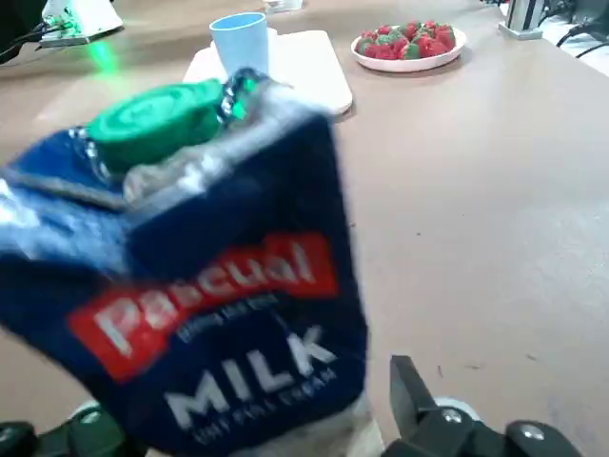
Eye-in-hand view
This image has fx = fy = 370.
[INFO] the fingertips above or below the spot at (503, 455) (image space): above
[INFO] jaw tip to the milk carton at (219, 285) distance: 9.1 centimeters
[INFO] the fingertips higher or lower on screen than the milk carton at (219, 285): lower
